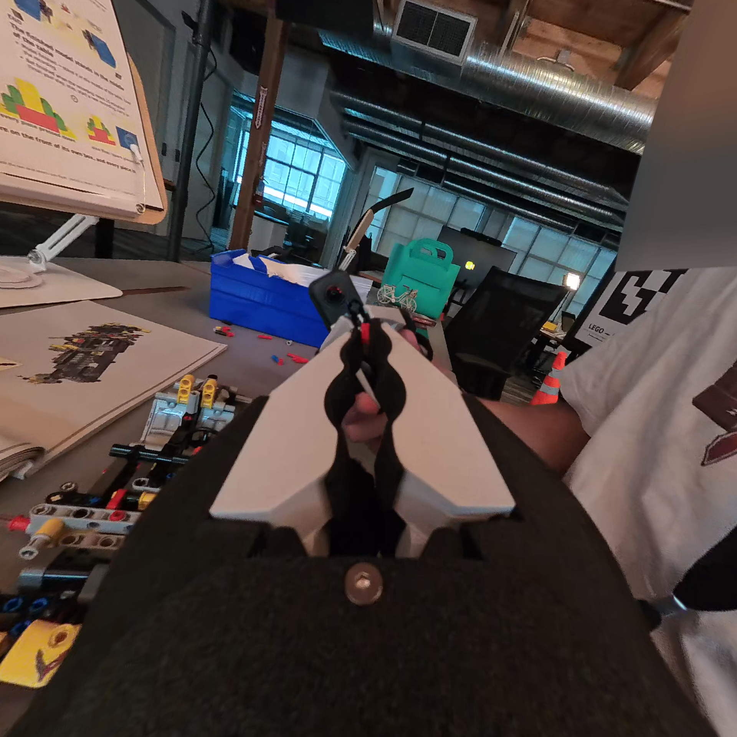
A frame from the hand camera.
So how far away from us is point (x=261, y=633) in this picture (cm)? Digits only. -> 4.4
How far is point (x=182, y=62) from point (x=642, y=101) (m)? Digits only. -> 5.077
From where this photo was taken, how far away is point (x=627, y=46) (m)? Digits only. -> 2.957
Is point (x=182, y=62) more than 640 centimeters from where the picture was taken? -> no
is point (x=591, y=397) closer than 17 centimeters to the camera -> no
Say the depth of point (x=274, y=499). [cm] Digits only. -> 6.6
